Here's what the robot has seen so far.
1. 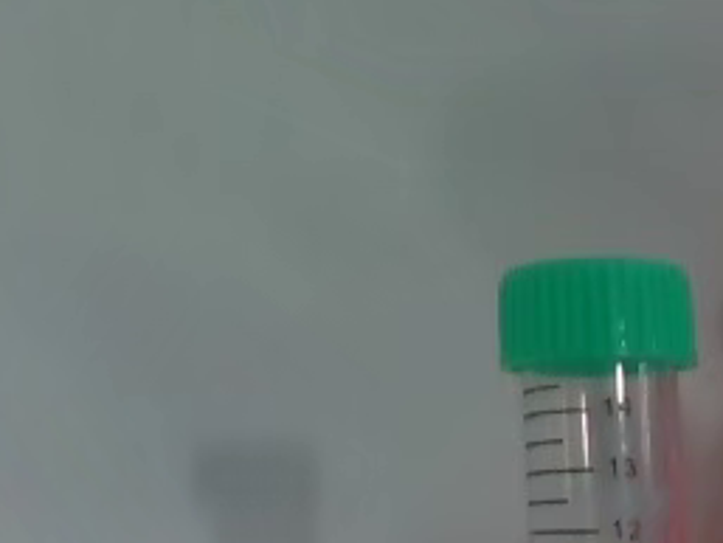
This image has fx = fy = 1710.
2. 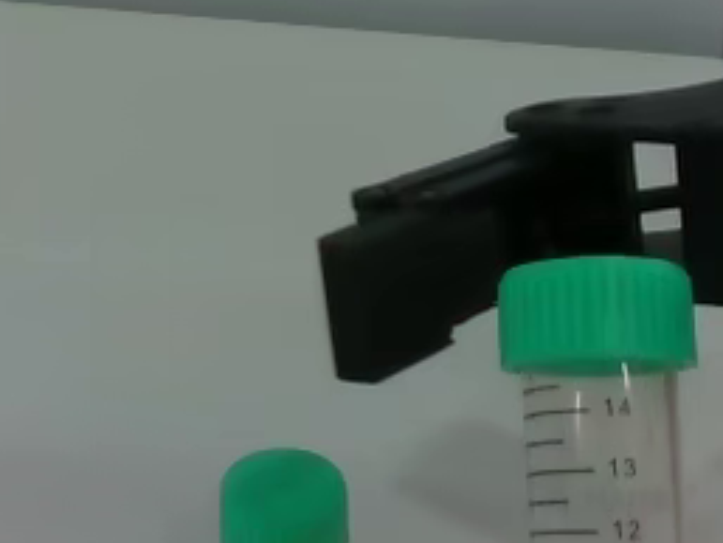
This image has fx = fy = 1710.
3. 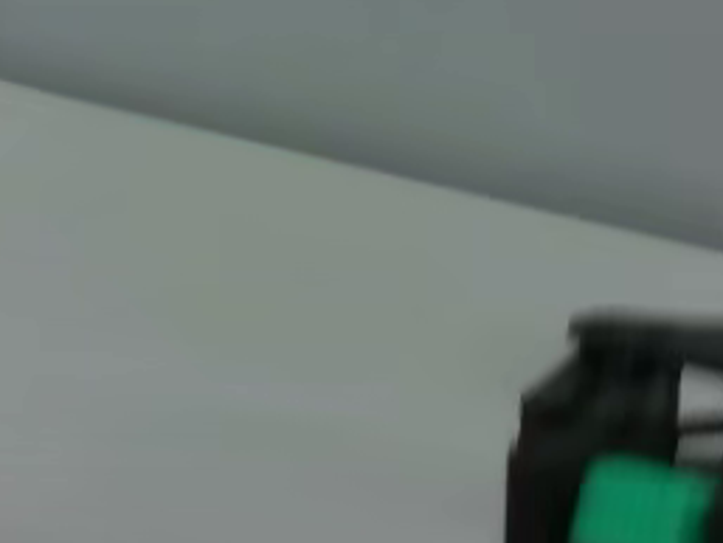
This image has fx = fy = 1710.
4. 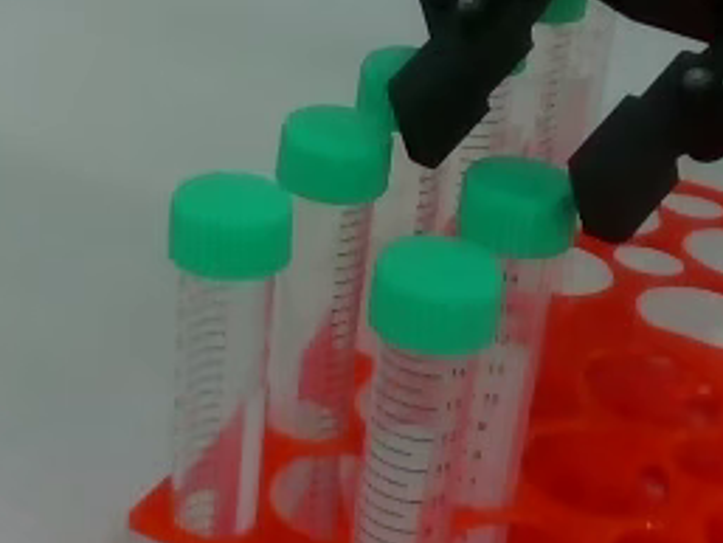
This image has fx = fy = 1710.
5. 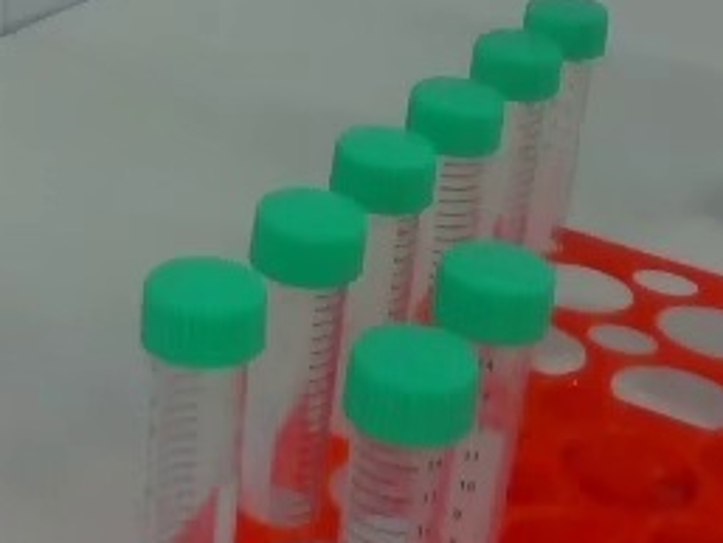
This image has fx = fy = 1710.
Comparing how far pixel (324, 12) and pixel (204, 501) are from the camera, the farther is pixel (324, 12).
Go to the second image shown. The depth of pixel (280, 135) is 68.3 cm.
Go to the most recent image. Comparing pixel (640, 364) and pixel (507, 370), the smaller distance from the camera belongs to pixel (507, 370).
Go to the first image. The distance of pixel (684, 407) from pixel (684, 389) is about 0.3 cm.
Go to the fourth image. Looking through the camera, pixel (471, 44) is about 33.6 cm away.
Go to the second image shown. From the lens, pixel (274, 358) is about 53.7 cm away.
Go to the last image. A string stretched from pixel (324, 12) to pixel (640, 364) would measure 38.7 cm.
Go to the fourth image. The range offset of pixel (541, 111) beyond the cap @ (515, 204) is 11.6 cm.
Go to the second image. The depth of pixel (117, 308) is 55.8 cm.
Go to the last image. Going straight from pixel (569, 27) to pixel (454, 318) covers 14.7 cm.
